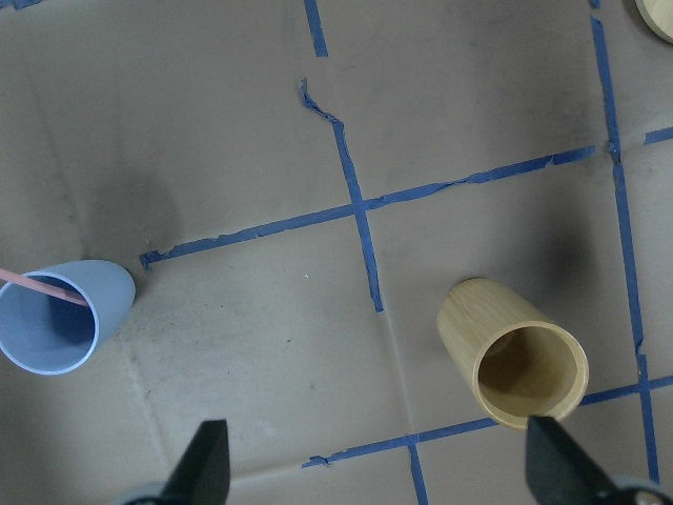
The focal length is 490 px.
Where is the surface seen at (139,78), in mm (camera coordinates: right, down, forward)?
(-176, -148, 420)

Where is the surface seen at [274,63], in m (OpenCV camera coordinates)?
(-0.058, -0.160, 0.419)

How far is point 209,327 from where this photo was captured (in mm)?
463

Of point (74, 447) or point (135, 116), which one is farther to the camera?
point (74, 447)

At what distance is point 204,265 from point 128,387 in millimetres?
146

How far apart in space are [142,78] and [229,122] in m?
0.083

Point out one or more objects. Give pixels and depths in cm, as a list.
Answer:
- cup (57,317): 40.7 cm

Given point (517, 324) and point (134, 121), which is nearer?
point (517, 324)

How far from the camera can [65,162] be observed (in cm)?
43.4

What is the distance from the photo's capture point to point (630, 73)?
1.387 feet

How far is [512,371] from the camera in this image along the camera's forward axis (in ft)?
1.374

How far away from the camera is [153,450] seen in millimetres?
487

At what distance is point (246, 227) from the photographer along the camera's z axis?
44.5 cm

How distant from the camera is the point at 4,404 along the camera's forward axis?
47.8cm

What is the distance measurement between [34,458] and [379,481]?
351mm

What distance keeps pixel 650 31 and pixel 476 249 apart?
0.783 ft

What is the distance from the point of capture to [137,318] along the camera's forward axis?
46.1cm

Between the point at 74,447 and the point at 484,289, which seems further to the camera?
the point at 74,447
